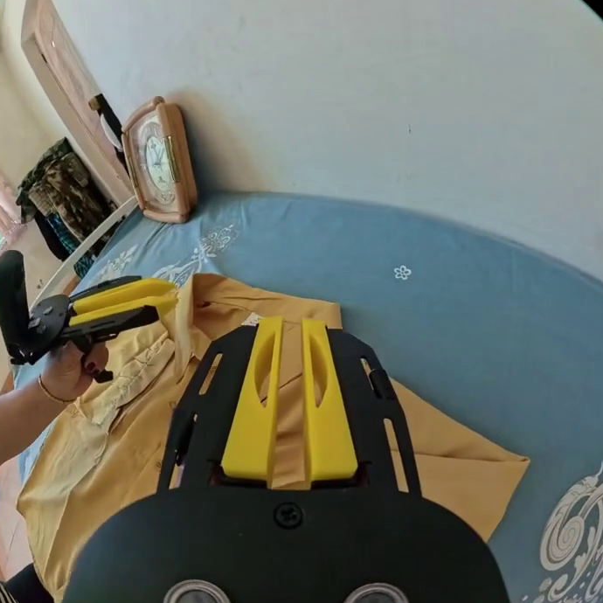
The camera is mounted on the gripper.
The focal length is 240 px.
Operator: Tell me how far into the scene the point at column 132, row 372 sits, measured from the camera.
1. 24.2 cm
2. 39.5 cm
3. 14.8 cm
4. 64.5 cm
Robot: 2.
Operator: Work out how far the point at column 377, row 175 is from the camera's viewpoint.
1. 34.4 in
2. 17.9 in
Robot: 2.
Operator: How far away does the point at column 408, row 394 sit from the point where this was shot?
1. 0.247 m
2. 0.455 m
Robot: 1.
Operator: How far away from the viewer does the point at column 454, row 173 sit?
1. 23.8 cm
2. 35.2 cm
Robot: 2.
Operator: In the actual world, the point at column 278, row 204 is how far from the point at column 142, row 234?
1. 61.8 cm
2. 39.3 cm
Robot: 1.
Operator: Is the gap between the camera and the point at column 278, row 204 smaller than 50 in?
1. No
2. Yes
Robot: 2.
